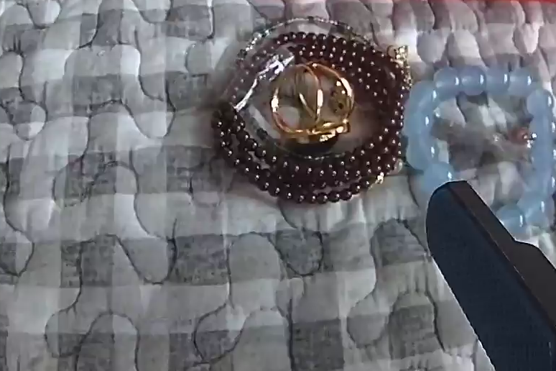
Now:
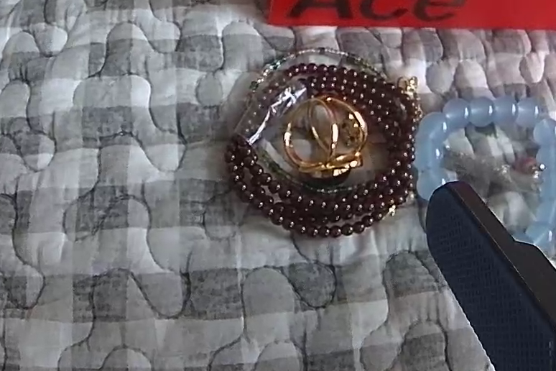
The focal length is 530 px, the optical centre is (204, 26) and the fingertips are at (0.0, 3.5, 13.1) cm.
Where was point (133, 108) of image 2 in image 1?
[122, 77]
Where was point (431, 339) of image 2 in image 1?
[419, 310]
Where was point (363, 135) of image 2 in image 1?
[351, 102]
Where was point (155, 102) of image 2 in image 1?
[144, 70]
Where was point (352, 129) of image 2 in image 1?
[340, 96]
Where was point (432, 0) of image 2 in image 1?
out of view
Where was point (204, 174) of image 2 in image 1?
[191, 140]
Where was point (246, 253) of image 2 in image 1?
[232, 219]
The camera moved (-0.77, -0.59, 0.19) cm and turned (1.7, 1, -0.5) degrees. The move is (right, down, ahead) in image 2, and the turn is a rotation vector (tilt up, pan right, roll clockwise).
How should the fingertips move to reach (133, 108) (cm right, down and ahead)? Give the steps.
Match in image 1: (122, 77)
Lens distortion: small
With the camera's turn undone = (122, 77) rotated by (-1.7, -1, 0.5) degrees = (112, 92)
Parallax in x = 112 - 133 = -21 px
Pixels from centre = 112 - 204 = -92 px
Depth = (focal length * move right - pixels from centre * move ahead) / parallax = (530 * (-0.77) - (-92) * 0.19) / (-21) = (-408.1 - (-17.48)) / (-21) = -390.62 / (-21) = 18.6 cm
Right of the camera = (x - centre x) * depth / focal length = (133 - 204) * 18.6 / 530 = -2.5 cm
Down from the camera = (y - centre y) * depth / focal length = (108 - 26) * 18.6 / 530 = 2.9 cm
Offset = (right, down, depth) - fingertips = (-2.5, 2.9, 18.6) - (0.0, 3.5, 13.1) = (-2.5, -0.6, 5.5) cm
Between the fingers? no
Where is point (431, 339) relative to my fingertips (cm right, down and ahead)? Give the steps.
Match in image 1: (419, 310)
Lens distortion: too large to triangulate
Depth ~ 13.7 cm
Right of the camera ~ 7.3 cm
Down from the camera ~ 10.1 cm
Offset = (right, down, depth) - fingertips = (7.3, 10.1, 13.7) - (0.0, 3.5, 13.1) = (7.3, 6.6, 0.6) cm
Between the fingers? no
